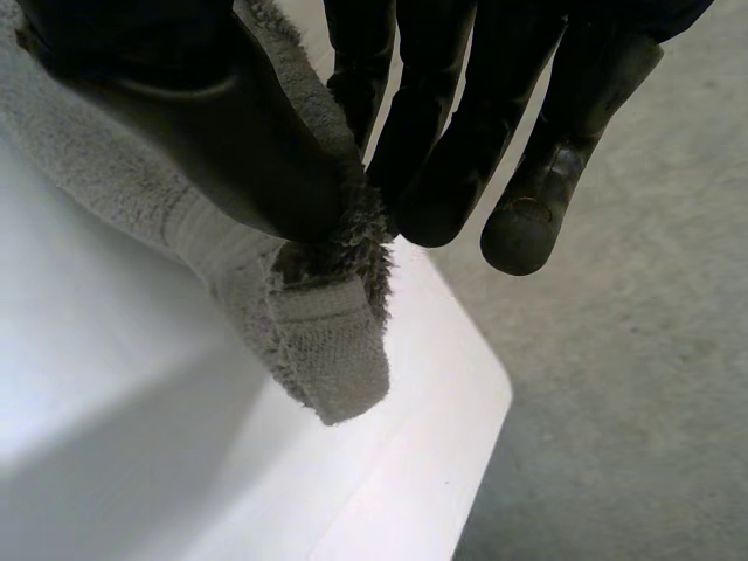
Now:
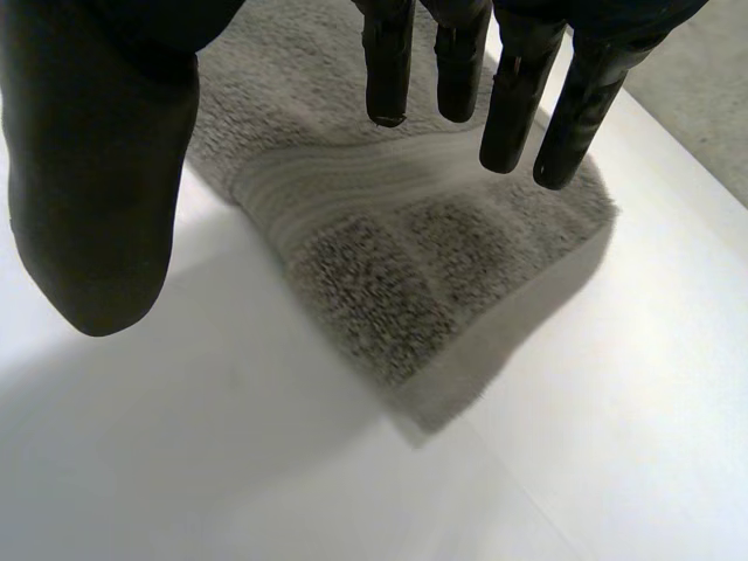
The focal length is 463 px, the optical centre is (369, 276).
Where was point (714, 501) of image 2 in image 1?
[323, 486]
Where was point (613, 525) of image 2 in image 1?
[250, 491]
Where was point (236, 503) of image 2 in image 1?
[44, 463]
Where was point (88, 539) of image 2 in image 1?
out of view
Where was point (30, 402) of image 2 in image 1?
out of view
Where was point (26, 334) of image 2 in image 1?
out of view
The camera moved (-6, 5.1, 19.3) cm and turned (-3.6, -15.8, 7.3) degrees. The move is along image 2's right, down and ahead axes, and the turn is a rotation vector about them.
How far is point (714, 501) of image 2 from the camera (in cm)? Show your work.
Match in image 1: (323, 486)
Lens distortion: small
Without the rotation = (323, 486) rotated by (3.6, 15.8, -7.3) degrees = (476, 451)
Disparity in x = 476 - 714 = -238 px
Pixels from centre = 476 - 369 = 107 px
Depth = (focal length · move right - pixels from centre · move ahead) / disparity = (463 · (-6) - 107 · 19.3) / (-238) = (-2778 - 2065.1) / (-238) = -4843.1 / (-238) = 20.3 cm
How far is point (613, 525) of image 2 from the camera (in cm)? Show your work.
Match in image 1: (250, 491)
Lens distortion: small
Without the rotation = (250, 491) rotated by (3.6, 15.8, -7.3) degrees = (406, 457)
Disparity in x = 406 - 613 = -207 px
Pixels from centre = 406 - 369 = 37 px
Depth = (focal length · move right - pixels from centre · move ahead) / disparity = (463 · (-6) - 37 · 19.3) / (-207) = (-2778 - 714.1) / (-207) = -3492.1 / (-207) = 16.9 cm
